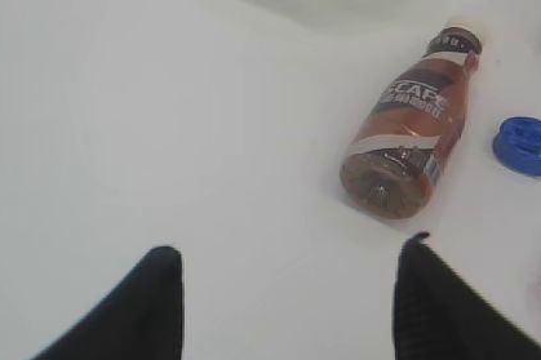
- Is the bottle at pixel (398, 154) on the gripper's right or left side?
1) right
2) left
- 1
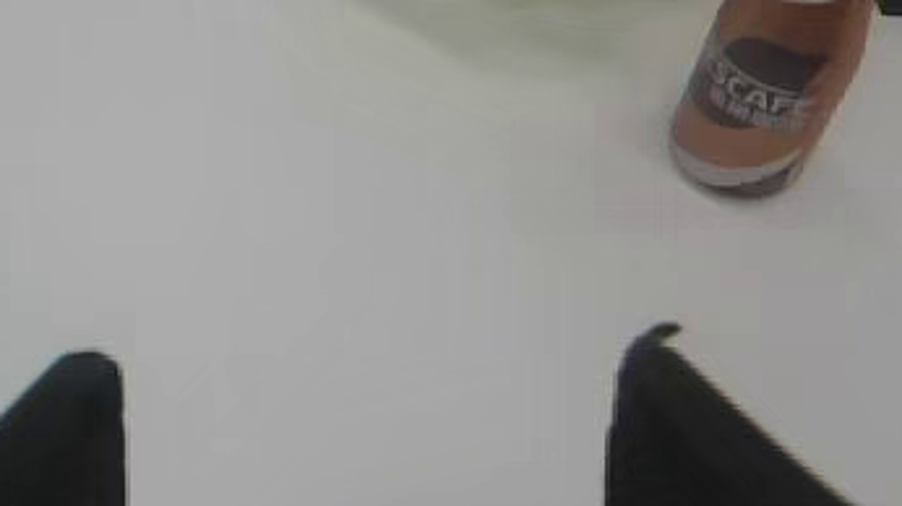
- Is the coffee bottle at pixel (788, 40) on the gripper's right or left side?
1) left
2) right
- 2
